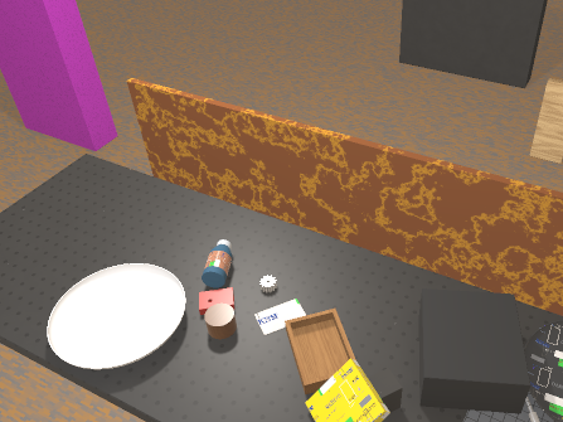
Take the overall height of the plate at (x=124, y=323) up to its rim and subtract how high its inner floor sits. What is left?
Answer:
3.0 centimetres.
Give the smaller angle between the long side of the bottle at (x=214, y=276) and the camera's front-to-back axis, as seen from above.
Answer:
13°.
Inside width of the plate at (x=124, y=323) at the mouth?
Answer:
24.0 centimetres.
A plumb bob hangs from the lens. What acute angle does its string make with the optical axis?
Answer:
50°.
